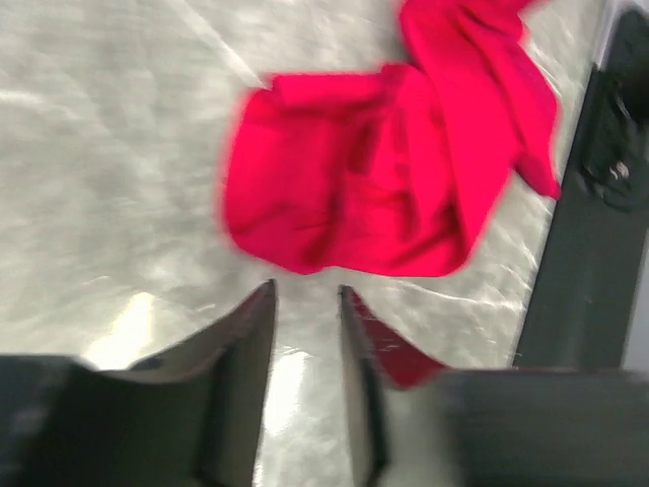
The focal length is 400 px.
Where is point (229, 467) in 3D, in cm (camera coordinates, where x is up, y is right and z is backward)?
(-4.3, -1.8, -7.6)

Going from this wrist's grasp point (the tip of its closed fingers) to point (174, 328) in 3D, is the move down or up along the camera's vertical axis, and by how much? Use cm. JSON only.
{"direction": "down", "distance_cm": 3.7}

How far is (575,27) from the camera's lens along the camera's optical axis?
0.394 metres

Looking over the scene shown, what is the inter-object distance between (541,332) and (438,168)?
0.599 ft

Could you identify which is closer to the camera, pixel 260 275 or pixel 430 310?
pixel 260 275

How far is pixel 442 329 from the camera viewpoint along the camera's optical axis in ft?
1.055

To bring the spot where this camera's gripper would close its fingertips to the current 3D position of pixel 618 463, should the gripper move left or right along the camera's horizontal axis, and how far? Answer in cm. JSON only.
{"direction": "right", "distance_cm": 2.8}

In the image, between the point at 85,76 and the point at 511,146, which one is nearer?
the point at 85,76

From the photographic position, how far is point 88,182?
10.02 inches

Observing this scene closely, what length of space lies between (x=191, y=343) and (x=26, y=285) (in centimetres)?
21.4

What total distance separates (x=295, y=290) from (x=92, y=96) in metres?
0.188

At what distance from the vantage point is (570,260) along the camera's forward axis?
36.5 cm

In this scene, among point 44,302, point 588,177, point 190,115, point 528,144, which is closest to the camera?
point 44,302

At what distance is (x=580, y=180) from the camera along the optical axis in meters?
0.376

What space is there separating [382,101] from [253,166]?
0.104 m

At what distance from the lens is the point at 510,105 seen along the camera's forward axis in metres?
0.302

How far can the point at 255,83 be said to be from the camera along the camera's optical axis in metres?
0.292

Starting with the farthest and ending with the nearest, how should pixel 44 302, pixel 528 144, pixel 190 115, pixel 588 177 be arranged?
1. pixel 588 177
2. pixel 528 144
3. pixel 190 115
4. pixel 44 302

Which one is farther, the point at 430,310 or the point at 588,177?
the point at 588,177

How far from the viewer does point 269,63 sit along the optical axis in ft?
0.972

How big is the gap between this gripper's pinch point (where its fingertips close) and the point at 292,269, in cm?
13.1

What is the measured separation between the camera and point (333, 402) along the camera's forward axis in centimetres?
29.0

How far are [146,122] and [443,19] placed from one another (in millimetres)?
243

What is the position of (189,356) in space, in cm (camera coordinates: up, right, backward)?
(-2.2, -2.7, -8.0)

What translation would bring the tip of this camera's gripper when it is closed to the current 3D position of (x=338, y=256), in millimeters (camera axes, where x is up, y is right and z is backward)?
(10, 17, -137)

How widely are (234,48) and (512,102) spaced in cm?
21.3

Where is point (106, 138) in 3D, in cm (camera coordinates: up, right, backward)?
(7.1, -14.3, -26.0)
